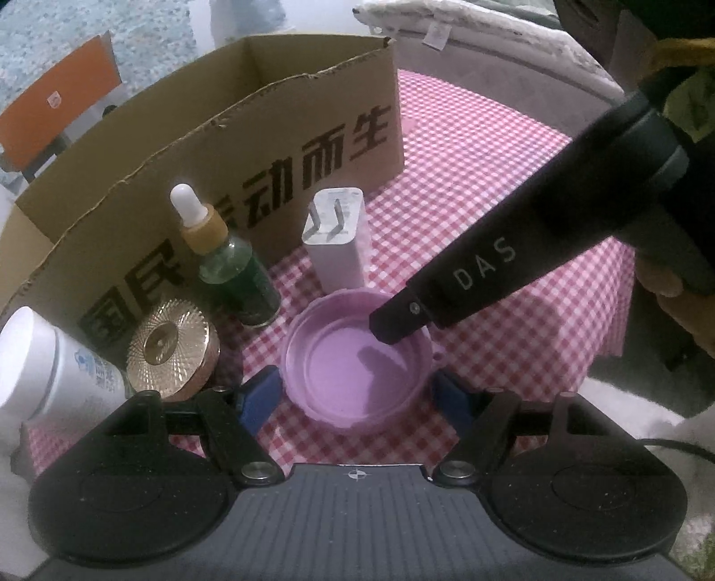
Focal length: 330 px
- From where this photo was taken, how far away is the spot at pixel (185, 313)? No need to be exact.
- 16 centimetres
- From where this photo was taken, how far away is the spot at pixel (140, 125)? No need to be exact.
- 24 centimetres
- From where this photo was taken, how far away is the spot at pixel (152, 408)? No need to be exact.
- 8 centimetres
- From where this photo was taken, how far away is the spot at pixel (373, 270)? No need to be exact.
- 22 centimetres
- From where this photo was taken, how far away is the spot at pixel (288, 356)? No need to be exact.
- 15 centimetres
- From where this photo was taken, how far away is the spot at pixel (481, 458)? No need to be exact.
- 7 centimetres
